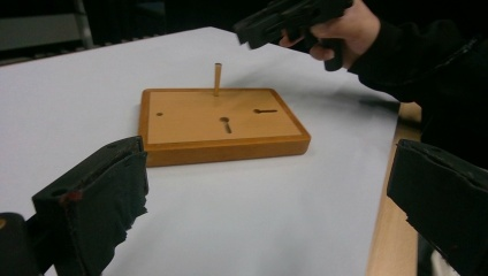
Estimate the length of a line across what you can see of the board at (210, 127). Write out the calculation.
Physical span ≈ 16.9 cm
Endpoints: (138, 127), (303, 127)
Apparent span = 303 − 138 = 165 px
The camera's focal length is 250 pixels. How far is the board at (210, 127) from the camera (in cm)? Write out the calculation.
Depth = focal length × physical span ÷ apparent span = 250 × 16.9 ÷ 165 = 25.6 cm
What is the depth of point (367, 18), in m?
0.30
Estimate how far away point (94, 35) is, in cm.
164.9
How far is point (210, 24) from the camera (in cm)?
81.0
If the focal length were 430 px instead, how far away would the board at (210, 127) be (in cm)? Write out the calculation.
Depth = focal length × physical span ÷ apparent span = 430 × 16.9 ÷ 165 = 44.0 cm
